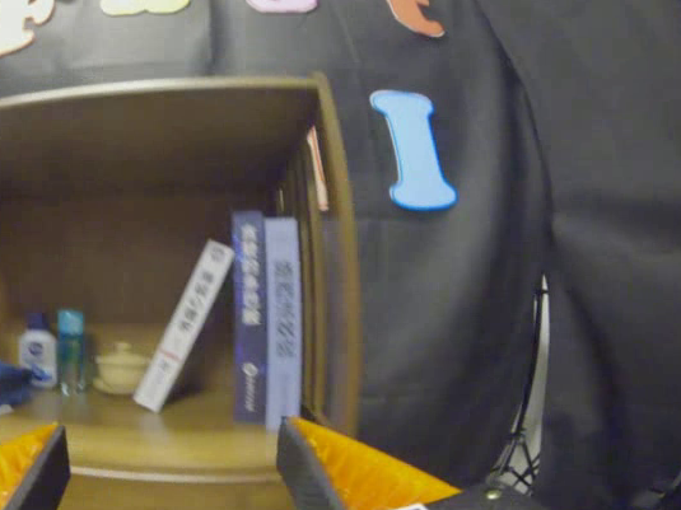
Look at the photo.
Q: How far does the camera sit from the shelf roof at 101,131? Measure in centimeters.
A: Estimated at 38.7 cm.
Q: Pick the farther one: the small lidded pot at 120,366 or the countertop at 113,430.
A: The small lidded pot lies farther out.
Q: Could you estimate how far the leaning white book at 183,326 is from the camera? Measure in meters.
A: The camera is 0.473 m from the leaning white book at 183,326.
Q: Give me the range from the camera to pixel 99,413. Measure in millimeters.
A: Close to 404 mm.
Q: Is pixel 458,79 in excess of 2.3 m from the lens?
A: No
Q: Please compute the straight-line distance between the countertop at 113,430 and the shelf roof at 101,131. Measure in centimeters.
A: About 38.4 cm.
